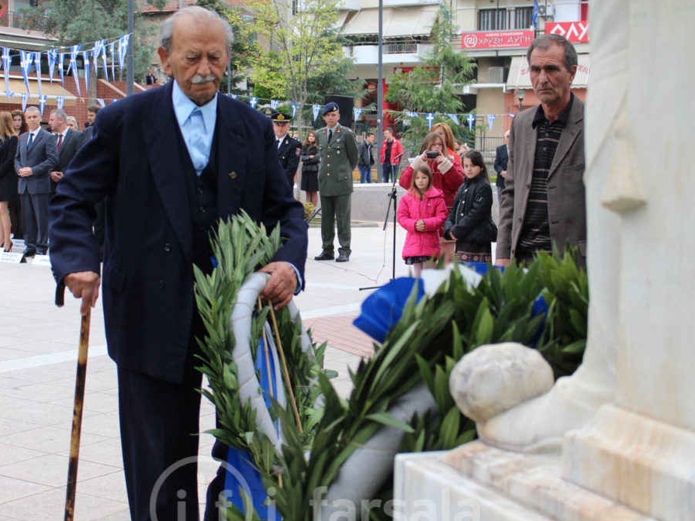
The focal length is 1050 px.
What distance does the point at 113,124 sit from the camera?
11.7ft

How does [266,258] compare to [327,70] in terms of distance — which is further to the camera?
[327,70]

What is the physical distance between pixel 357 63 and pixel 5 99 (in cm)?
1991

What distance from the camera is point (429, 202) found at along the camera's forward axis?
9637 mm

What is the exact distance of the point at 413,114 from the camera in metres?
40.5

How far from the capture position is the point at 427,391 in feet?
8.29

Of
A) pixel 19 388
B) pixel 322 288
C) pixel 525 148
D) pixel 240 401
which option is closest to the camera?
pixel 240 401

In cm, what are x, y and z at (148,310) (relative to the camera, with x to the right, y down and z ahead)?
(-66, 17, 350)

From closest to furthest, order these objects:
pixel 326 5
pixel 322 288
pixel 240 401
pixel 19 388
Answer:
pixel 240 401 < pixel 19 388 < pixel 322 288 < pixel 326 5

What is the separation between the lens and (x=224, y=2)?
57.4 m

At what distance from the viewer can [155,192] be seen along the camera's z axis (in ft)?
11.6

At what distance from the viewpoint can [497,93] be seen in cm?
5060

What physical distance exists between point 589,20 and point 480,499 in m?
1.02

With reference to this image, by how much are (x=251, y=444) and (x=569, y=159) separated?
2.25 m

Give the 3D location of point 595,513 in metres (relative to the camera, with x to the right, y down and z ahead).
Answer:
(0.46, 0.47, 1.96)

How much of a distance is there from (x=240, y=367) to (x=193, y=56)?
1068mm

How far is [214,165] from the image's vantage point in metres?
3.63

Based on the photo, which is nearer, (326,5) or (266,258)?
(266,258)

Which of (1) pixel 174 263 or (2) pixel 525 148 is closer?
(1) pixel 174 263

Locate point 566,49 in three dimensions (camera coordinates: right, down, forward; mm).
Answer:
(974, -940, 4691)

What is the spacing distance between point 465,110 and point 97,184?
47.8m

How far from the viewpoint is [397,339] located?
2.51 m

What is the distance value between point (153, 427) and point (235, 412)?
499 mm
